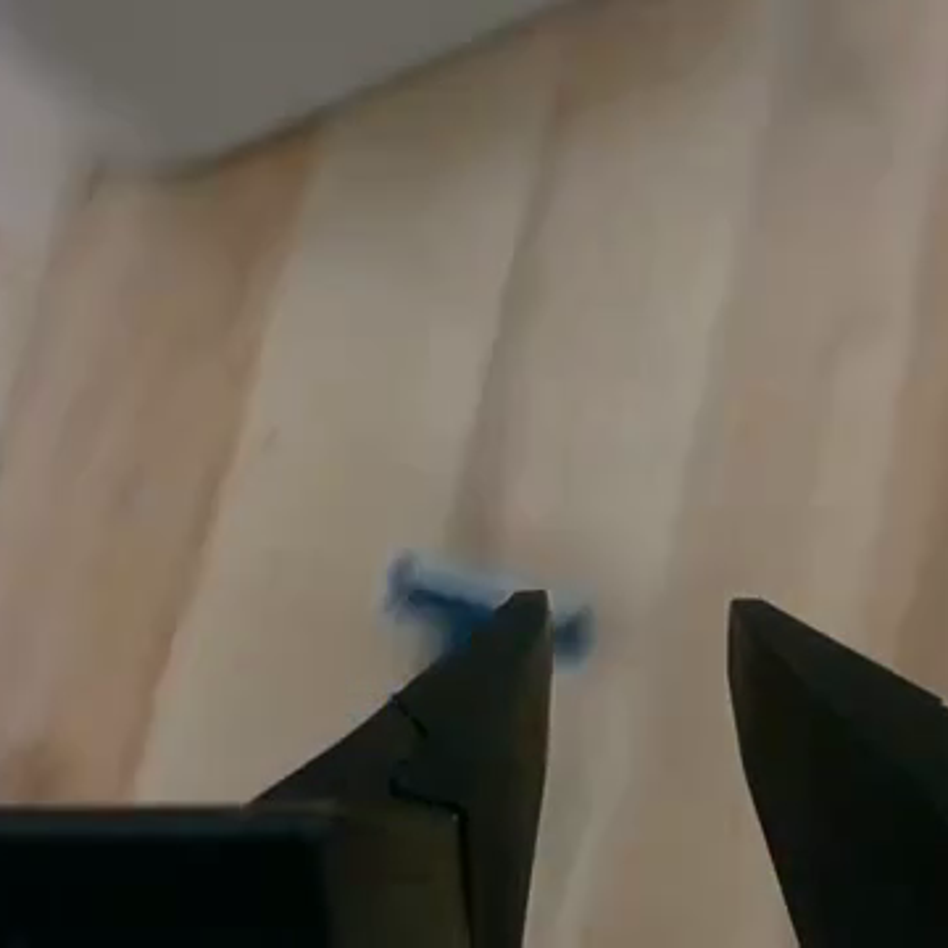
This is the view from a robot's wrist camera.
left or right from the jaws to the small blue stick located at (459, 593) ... left
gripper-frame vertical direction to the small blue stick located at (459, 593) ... down
